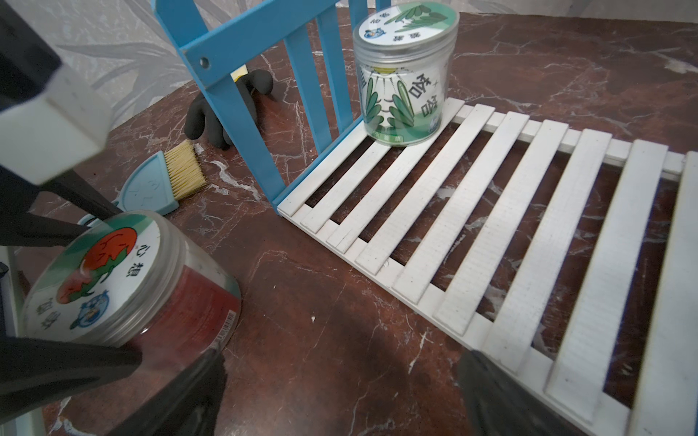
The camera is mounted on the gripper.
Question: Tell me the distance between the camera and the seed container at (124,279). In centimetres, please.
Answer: About 13.2 centimeters from the camera.

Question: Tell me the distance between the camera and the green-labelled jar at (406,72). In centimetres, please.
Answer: About 19.1 centimeters from the camera.

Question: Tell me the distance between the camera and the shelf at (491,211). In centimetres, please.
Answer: About 18.9 centimeters from the camera.

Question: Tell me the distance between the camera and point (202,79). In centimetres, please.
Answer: About 14.6 centimeters from the camera.

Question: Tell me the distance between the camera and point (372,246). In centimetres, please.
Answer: About 19.1 centimeters from the camera.

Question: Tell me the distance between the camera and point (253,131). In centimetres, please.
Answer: About 19.0 centimeters from the camera.

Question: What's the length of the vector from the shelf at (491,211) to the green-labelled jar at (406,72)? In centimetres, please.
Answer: My estimate is 12.0 centimeters.

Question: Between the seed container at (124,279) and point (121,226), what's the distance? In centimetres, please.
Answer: About 4.3 centimeters, straight-line.

